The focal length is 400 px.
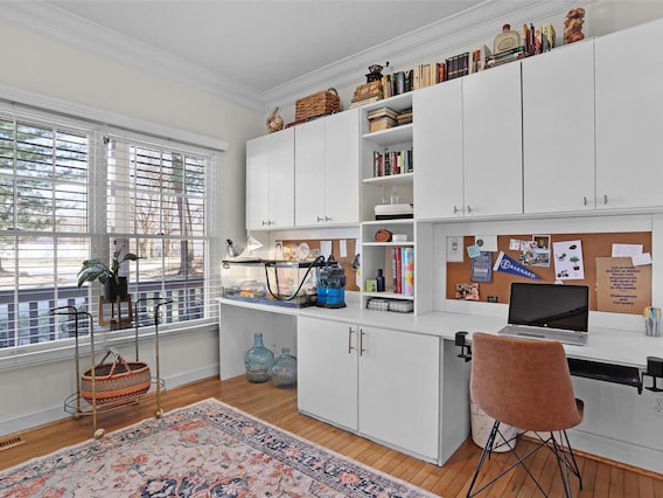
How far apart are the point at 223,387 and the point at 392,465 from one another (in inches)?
71.4

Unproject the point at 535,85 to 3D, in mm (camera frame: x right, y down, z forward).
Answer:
(1123, -897, 2175)

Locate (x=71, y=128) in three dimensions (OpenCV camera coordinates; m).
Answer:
(-1.87, -0.87, 2.91)

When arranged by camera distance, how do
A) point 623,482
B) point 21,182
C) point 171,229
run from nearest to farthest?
point 623,482, point 21,182, point 171,229

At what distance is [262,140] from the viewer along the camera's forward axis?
3694mm

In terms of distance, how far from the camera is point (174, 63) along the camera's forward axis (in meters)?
3.33

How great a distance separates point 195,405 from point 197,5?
2.83 meters

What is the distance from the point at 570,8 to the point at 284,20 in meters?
1.82

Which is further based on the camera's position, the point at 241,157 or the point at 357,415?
the point at 241,157

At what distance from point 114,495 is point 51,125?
240cm

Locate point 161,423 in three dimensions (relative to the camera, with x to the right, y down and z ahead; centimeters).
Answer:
(-117, 120, 277)

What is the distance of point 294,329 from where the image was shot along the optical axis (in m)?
3.89

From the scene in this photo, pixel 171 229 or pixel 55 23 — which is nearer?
pixel 55 23

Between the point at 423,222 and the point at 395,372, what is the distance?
1.00 meters

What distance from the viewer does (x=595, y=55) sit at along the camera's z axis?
1994mm

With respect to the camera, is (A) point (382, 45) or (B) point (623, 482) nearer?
(B) point (623, 482)

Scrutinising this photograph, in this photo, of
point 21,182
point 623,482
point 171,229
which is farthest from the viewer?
point 171,229

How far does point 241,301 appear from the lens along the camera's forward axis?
3503 mm

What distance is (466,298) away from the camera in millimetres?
2737

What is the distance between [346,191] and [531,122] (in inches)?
52.5

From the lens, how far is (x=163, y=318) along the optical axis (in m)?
3.44

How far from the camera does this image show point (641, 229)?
2139 millimetres

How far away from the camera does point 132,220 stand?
3247mm
